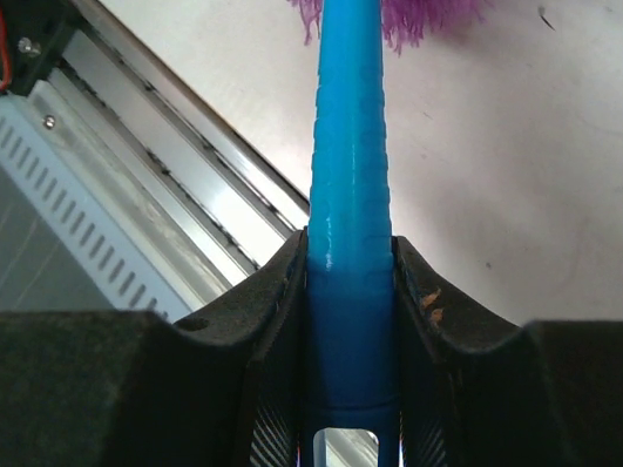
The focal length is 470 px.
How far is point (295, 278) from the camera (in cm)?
10.3
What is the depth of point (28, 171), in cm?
30.6
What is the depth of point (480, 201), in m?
0.21
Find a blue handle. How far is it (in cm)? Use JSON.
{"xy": [352, 372], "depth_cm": 10.0}
